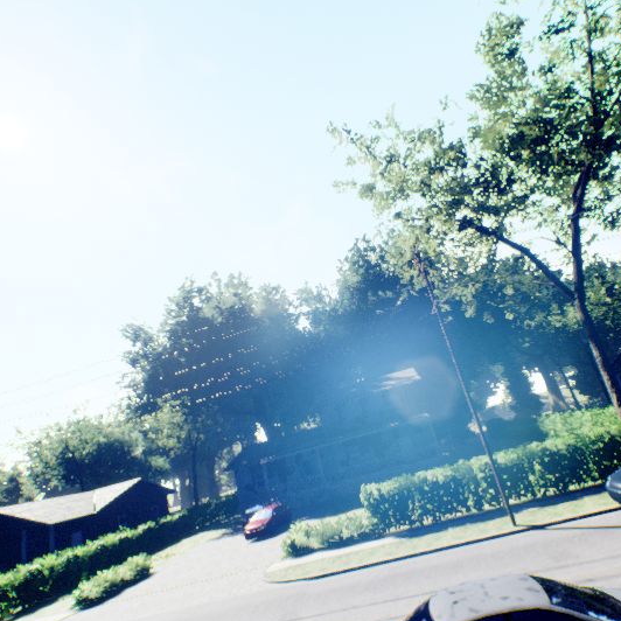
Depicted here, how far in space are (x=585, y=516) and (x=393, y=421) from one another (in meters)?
20.6

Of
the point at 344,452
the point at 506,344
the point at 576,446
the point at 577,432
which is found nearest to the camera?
the point at 576,446

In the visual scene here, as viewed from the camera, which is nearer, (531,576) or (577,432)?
(531,576)

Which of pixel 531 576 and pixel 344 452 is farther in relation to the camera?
pixel 344 452

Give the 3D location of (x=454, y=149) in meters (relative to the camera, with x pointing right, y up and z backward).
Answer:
(6.55, 7.15, -16.95)

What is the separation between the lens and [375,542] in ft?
51.3

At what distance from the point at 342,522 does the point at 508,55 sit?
74.7ft

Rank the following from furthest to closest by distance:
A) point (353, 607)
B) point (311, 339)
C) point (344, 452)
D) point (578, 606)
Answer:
point (311, 339), point (344, 452), point (353, 607), point (578, 606)

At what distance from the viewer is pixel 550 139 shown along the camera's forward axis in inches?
736

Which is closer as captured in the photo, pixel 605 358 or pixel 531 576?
pixel 531 576

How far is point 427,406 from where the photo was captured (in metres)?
50.7

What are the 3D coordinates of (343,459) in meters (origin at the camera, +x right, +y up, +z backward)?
(3.36, -14.78, -35.73)

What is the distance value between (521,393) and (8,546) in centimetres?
7502

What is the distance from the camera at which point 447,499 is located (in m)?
16.3

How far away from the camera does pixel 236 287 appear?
55.8 metres

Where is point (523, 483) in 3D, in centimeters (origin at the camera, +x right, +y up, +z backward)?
(954, -779, -1563)

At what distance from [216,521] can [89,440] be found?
99.8 ft

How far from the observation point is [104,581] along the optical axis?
20.1 m

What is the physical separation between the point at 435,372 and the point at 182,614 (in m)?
44.9

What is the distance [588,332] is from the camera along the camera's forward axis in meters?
18.4

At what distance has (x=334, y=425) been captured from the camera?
122 ft

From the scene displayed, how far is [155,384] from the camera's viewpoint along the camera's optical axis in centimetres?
5941

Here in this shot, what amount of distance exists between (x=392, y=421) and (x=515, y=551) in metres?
22.0
